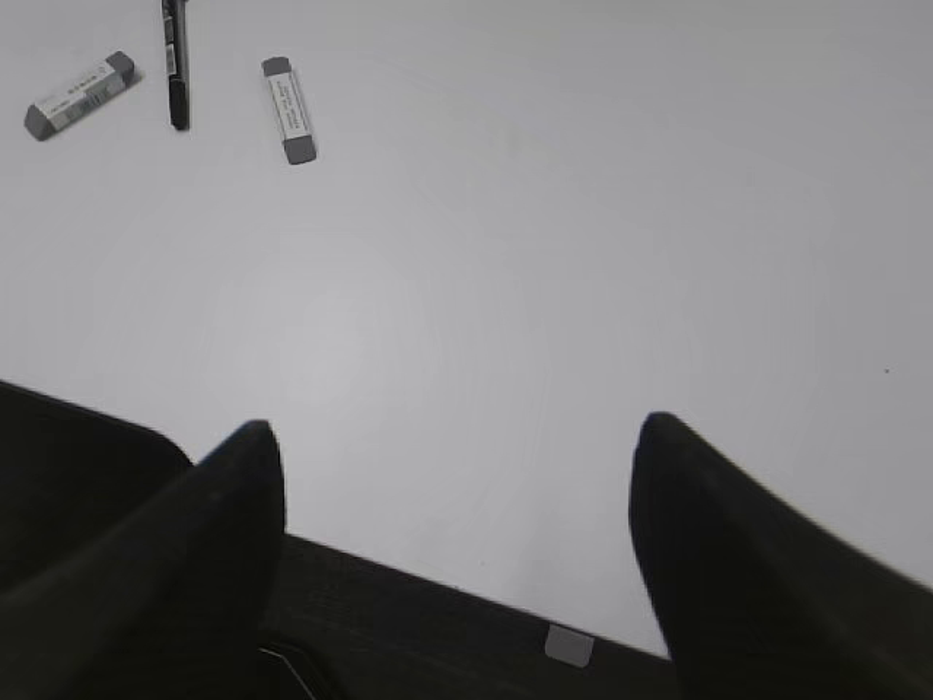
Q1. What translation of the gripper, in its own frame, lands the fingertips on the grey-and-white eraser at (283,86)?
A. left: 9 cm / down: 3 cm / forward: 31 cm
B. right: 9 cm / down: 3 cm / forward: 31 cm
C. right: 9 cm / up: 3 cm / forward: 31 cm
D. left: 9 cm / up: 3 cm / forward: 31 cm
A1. D.

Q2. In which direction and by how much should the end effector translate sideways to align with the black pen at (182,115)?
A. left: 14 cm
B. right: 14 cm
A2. A.

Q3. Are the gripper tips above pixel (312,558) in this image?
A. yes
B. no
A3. A.

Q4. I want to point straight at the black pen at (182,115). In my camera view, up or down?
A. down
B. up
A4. B.

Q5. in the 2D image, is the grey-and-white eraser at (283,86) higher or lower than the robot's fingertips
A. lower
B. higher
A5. B.

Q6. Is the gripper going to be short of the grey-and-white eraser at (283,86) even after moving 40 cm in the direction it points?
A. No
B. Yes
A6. A.

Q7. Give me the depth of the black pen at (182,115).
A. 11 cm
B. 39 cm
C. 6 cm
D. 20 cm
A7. B.

